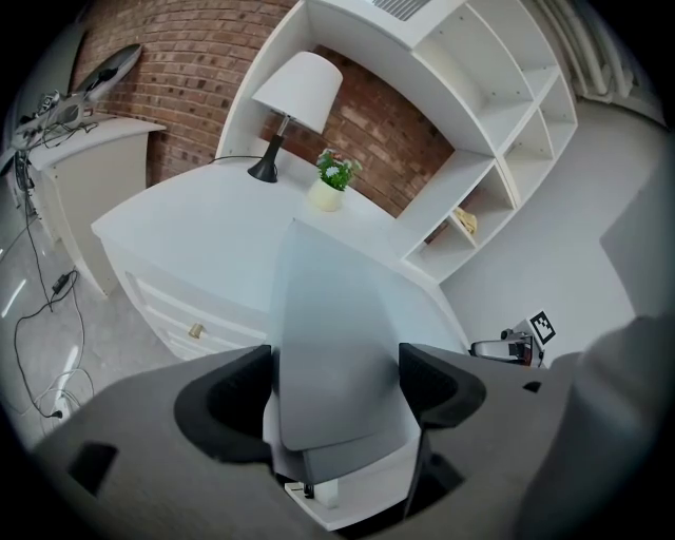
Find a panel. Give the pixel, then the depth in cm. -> (338, 336), 10.9 cm
